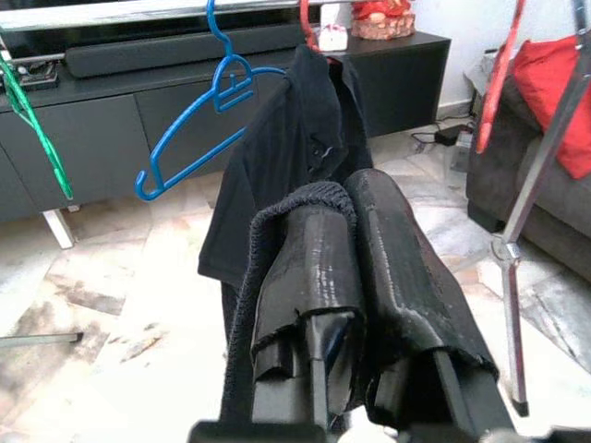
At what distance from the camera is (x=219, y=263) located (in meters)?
0.472

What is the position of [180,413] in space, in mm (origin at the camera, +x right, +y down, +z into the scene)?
(-261, 445, 837)

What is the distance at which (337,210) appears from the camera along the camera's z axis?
0.074 metres

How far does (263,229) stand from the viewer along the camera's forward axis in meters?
0.081

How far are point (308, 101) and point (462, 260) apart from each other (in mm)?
913

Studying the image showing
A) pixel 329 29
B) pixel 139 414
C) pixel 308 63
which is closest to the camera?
pixel 308 63

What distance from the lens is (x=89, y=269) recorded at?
1217 millimetres

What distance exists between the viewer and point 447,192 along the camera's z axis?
1485 mm

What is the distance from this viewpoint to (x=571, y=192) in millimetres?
937

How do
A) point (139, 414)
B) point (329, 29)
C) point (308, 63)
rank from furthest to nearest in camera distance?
point (329, 29)
point (139, 414)
point (308, 63)

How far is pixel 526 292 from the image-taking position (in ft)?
3.499

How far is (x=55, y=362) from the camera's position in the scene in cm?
95.2

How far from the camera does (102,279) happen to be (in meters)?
1.182

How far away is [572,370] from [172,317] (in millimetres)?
1011

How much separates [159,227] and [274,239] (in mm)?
1394

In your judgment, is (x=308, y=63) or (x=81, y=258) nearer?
(x=308, y=63)

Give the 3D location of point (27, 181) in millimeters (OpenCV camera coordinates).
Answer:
(-767, -94, 1064)

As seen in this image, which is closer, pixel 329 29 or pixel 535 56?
pixel 535 56

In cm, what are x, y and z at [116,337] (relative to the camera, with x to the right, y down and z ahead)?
(-48.3, 32.9, 100.1)

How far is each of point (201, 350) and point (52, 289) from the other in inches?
22.06

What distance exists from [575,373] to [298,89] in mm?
928

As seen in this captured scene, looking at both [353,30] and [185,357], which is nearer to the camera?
[185,357]

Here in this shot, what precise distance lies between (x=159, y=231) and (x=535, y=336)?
1206 millimetres
